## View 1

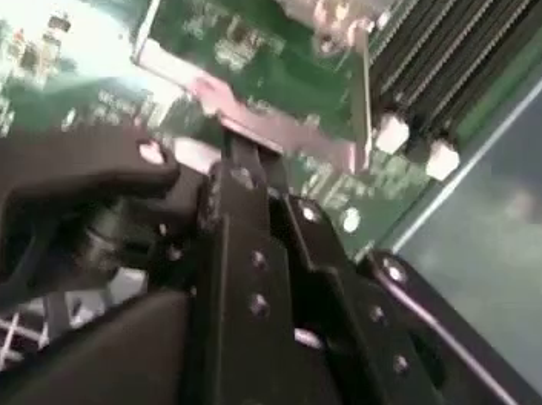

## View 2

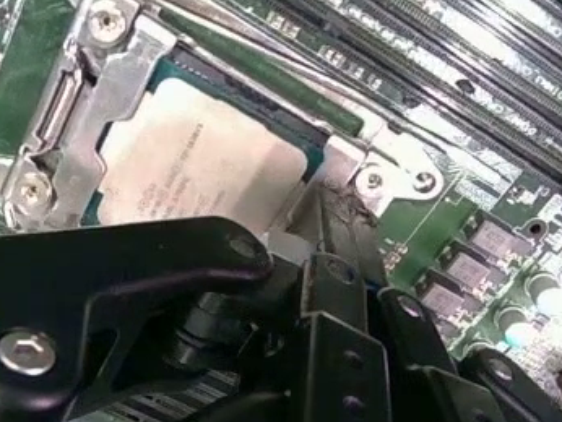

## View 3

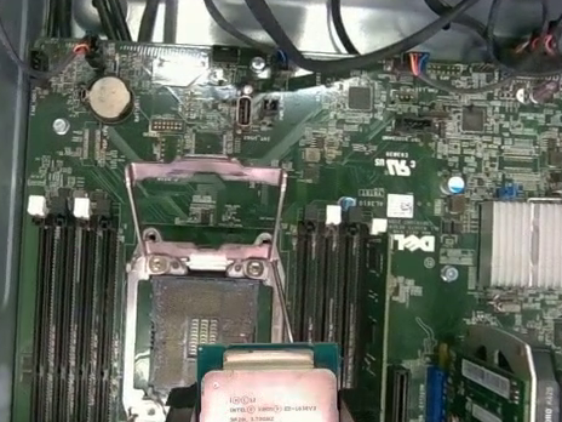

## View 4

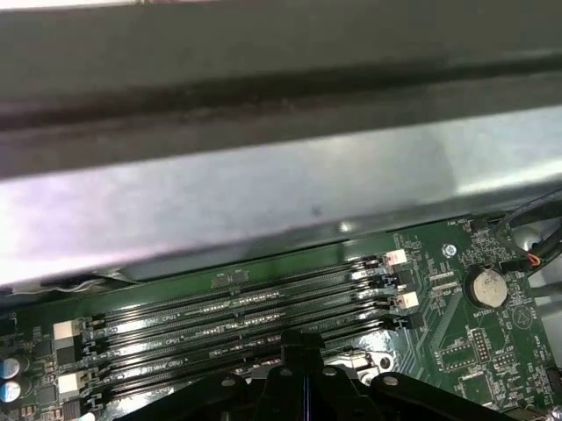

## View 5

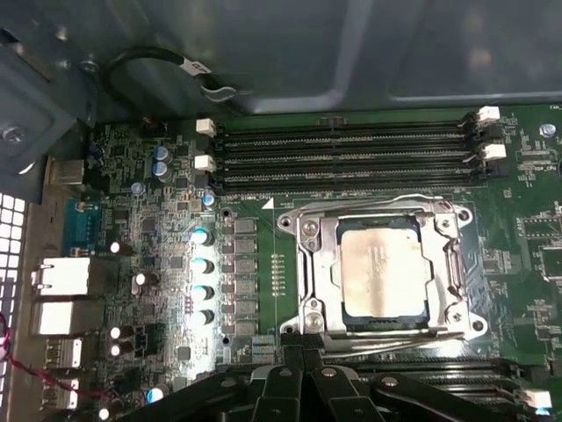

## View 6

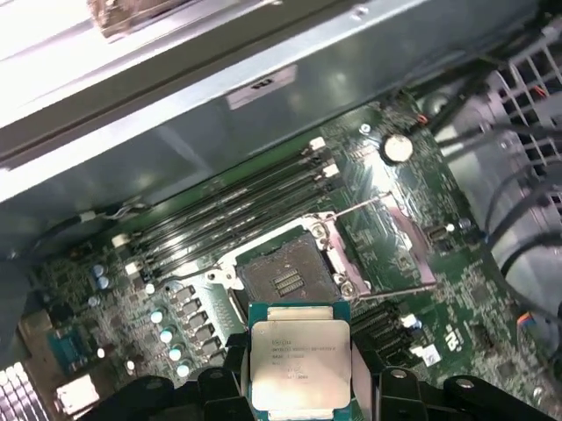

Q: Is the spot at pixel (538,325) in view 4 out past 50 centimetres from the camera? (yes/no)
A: no
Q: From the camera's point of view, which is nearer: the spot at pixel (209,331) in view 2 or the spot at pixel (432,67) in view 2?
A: the spot at pixel (209,331) in view 2
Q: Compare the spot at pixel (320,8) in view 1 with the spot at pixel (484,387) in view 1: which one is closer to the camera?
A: the spot at pixel (484,387) in view 1
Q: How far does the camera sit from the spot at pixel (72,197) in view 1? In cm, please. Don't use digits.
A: nine centimetres
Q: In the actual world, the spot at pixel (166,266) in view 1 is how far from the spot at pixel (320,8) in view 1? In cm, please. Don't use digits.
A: eleven centimetres
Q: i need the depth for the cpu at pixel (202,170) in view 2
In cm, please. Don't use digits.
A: fifteen centimetres
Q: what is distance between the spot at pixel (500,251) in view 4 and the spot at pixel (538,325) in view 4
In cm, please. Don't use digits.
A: four centimetres
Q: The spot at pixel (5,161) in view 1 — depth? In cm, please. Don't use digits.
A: nine centimetres
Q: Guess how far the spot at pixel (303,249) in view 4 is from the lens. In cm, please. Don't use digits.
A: eighteen centimetres
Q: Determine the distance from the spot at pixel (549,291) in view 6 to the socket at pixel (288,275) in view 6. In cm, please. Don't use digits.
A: twenty-one centimetres
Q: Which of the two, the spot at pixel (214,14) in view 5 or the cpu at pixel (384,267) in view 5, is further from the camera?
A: the cpu at pixel (384,267) in view 5
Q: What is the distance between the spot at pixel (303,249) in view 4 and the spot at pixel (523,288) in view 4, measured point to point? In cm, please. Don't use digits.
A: thirteen centimetres
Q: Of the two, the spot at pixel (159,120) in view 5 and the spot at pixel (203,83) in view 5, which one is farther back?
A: the spot at pixel (159,120) in view 5
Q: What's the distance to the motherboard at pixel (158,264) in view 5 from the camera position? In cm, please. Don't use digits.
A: nineteen centimetres
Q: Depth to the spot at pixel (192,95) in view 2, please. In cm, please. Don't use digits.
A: fifteen centimetres
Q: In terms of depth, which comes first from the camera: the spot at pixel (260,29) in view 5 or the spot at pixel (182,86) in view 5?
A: the spot at pixel (260,29) in view 5
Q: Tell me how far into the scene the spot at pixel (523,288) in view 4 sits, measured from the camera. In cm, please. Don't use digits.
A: nineteen centimetres
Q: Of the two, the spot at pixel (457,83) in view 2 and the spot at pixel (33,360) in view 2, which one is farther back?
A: the spot at pixel (457,83) in view 2
